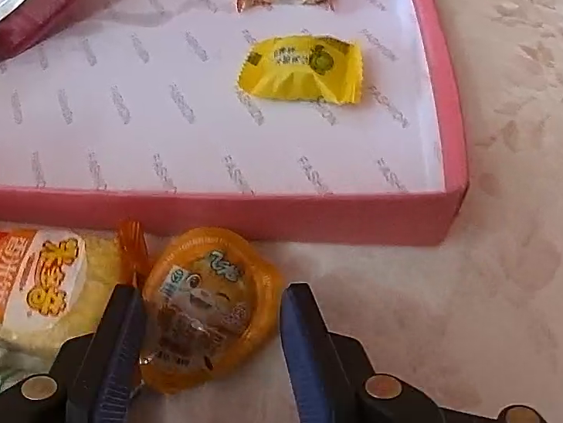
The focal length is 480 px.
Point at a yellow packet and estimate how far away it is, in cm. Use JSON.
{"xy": [310, 69], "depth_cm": 16.4}
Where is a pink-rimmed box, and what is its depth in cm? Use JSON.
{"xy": [121, 118], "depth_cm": 18.8}
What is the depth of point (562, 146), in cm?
14.4
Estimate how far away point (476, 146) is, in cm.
15.3
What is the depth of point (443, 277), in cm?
13.0
